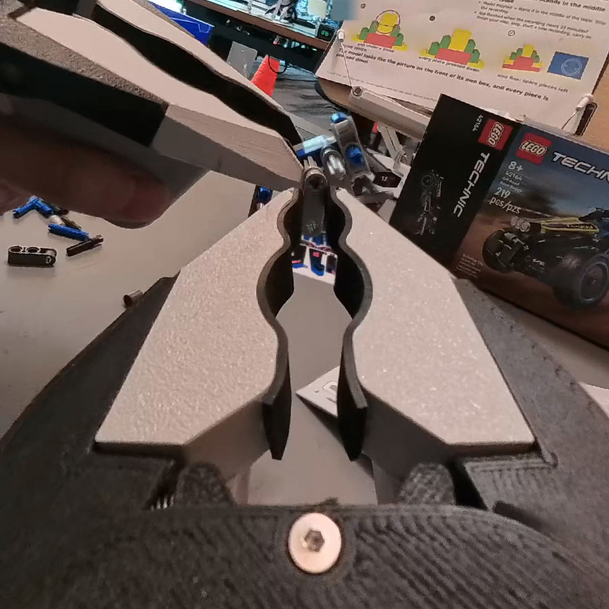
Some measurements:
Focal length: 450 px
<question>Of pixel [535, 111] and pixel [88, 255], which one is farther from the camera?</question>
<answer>Farther: pixel [535, 111]</answer>
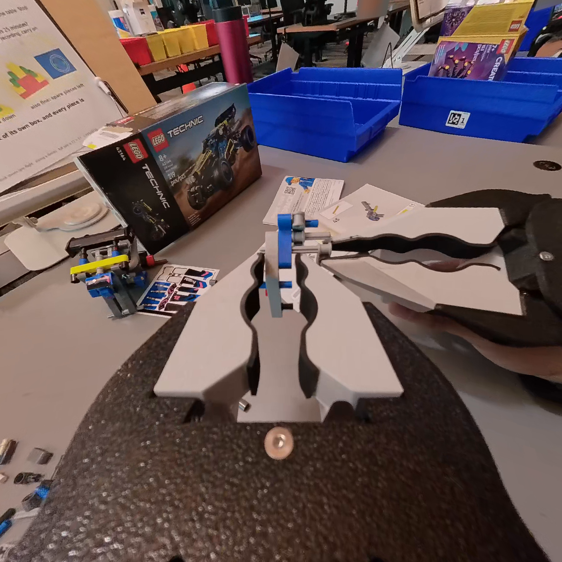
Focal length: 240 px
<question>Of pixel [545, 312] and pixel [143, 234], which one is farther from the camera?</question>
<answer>Farther: pixel [143, 234]</answer>
